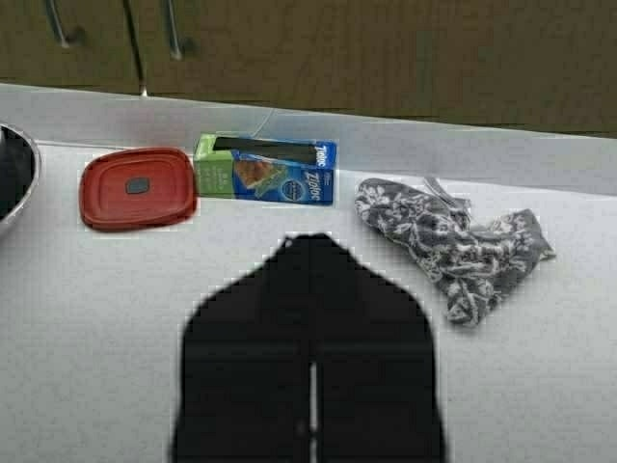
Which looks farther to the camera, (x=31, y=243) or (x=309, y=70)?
(x=31, y=243)

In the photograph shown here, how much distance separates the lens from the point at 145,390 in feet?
2.04

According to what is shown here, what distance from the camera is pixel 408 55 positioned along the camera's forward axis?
0.40m

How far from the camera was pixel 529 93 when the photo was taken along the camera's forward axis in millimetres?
406

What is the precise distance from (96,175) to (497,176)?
0.55 metres

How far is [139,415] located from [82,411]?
56 mm

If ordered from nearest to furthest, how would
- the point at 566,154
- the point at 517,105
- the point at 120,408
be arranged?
the point at 517,105, the point at 120,408, the point at 566,154

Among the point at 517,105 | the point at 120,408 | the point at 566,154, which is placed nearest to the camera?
the point at 517,105

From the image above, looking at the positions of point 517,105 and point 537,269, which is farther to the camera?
point 537,269

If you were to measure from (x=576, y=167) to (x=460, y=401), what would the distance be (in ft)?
1.26

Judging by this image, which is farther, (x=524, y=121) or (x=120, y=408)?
(x=120, y=408)

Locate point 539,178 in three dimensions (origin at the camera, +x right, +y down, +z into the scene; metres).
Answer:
(0.279, -0.054, 0.853)

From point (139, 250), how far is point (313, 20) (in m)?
0.46

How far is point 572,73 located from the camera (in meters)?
0.39

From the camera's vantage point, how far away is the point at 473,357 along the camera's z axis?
661mm

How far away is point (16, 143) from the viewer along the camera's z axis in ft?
2.67

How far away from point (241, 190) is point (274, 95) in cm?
40.3

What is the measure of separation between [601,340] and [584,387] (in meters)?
0.07

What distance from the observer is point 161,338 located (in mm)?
667

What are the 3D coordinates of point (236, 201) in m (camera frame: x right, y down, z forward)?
(-0.133, -0.022, 0.828)

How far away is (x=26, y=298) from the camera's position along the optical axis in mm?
701

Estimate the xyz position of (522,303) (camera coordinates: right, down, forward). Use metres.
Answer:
(0.214, 0.099, 0.717)

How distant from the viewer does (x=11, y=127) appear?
82.7 cm
